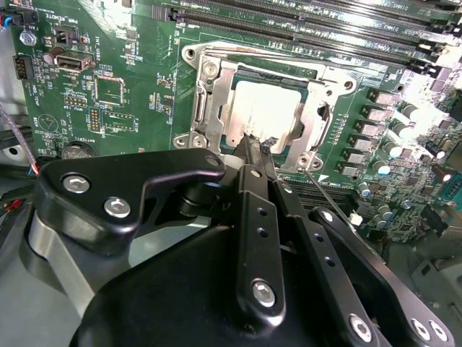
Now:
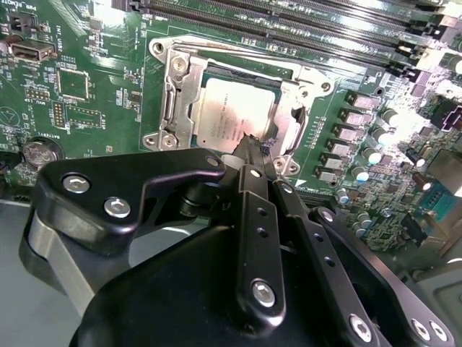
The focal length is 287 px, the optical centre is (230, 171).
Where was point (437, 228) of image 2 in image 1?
[456, 218]
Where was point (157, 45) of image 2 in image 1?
[188, 51]
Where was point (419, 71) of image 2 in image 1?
[440, 68]
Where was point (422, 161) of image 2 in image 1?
[442, 153]
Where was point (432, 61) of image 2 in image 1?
[452, 57]
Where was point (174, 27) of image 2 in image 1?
[205, 34]
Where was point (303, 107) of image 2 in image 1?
[327, 105]
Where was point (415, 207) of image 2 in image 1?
[434, 199]
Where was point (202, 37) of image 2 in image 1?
[232, 42]
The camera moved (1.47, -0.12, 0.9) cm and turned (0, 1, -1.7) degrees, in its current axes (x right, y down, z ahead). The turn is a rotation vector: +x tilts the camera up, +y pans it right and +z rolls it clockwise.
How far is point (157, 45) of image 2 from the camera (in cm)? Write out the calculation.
In image 1: (188, 51)
Lens distortion: small
Without the rotation = (188, 51) rotated by (0, -1, 1.7) degrees = (186, 49)
Parallax in x = 186 - 157 = 29 px
Pixels from centre = 186 - 230 = -44 px
Depth = (focal length × move right - pixels from centre × move ahead) / parallax = (287 × 1.47 - (-44) × 0.9) / 29 = (421.89 - (-39.6)) / 29 = 461.49 / 29 = 15.9 cm
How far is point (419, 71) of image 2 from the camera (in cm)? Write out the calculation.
In image 1: (440, 68)
Lens distortion: small
Without the rotation = (440, 68) rotated by (0, -1, 1.7) degrees = (435, 75)
Parallax in x = 435 - 419 = 16 px
Pixels from centre = 435 - 230 = 205 px
Depth = (focal length × move right - pixels from centre × move ahead) / parallax = (287 × 1.47 - 205 × 0.9) / 16 = (421.89 - 184.5) / 16 = 237.39 / 16 = 14.8 cm
